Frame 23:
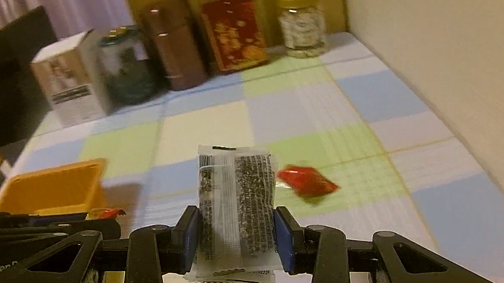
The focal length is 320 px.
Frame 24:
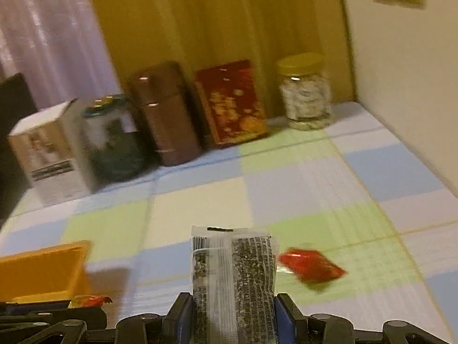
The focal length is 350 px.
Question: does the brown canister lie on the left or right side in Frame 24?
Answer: Left

